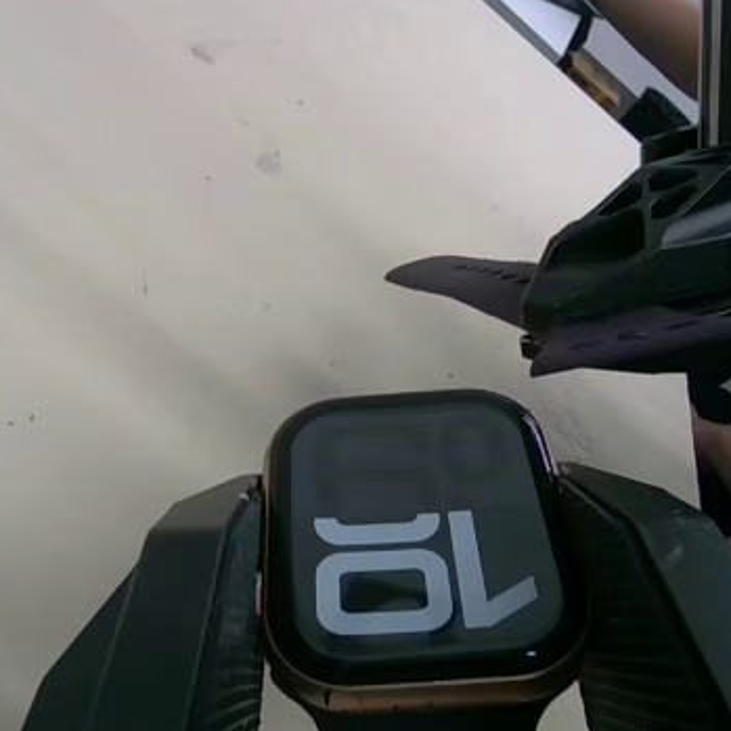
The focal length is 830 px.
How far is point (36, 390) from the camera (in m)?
0.185
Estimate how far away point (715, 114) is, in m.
0.143
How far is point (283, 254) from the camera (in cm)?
26.8
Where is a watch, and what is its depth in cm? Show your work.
Pixel: (422, 595)
Endpoints: (267, 654), (577, 654)
Span in pixels = 577 - 267 = 310 px
Actual span: about 3.1 cm
Distance = focal length * actual span / span in pixels = 830 * 3.1 / 310 = 8.3 cm
